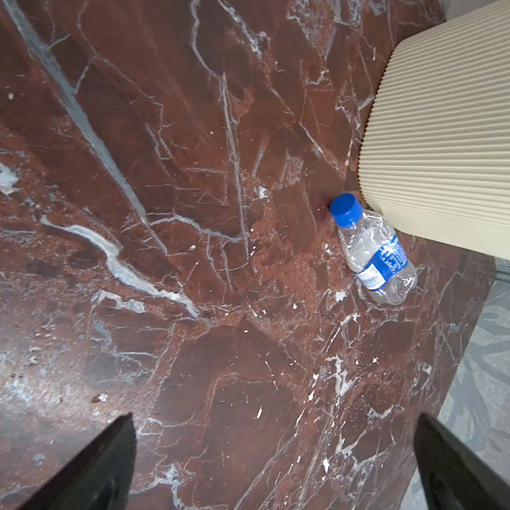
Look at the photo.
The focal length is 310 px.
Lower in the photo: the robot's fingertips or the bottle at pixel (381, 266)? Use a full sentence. In the photo, the robot's fingertips appear lower than the bottle at pixel (381, 266).
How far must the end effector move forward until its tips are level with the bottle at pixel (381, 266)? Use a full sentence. Measured along the approach axis, the fingertips are short of the bottle at pixel (381, 266) by 9.9 inches.
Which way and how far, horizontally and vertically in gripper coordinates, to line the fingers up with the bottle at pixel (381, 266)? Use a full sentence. Aligning the claw with the bottle at pixel (381, 266) in the tool frame takes 5.0 inches right and 3.2 inches down.
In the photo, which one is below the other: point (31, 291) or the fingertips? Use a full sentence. The fingertips appear below point (31, 291) in the photo.
